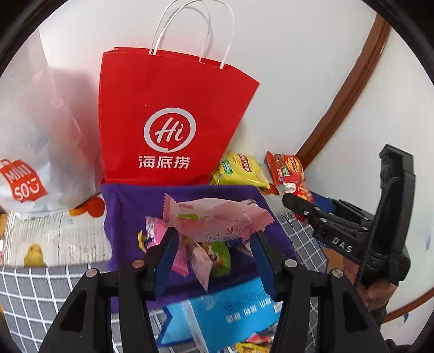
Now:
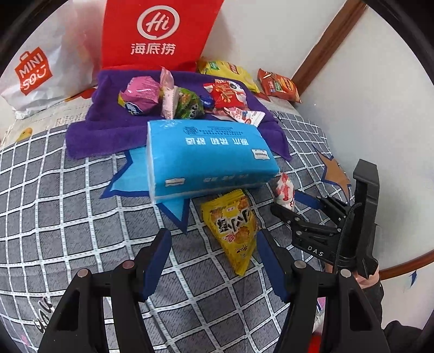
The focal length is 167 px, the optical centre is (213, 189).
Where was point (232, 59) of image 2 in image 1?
[242, 147]
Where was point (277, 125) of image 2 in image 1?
[290, 248]
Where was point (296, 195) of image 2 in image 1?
hidden
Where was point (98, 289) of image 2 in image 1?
on the gripper
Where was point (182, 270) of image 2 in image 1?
out of view
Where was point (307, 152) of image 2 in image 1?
[312, 253]
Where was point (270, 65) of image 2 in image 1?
[278, 146]
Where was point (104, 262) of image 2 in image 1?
out of view
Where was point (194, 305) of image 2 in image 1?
out of view
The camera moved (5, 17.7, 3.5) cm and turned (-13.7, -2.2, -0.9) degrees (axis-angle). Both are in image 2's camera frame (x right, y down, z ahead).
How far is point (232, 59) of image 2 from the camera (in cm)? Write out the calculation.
In image 1: (242, 147)
Lens distortion: too large to triangulate
Estimated depth ≈ 41.4 cm
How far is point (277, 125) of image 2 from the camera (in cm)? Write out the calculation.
In image 1: (290, 248)
Lens distortion: too large to triangulate
Estimated depth ≈ 29.5 cm
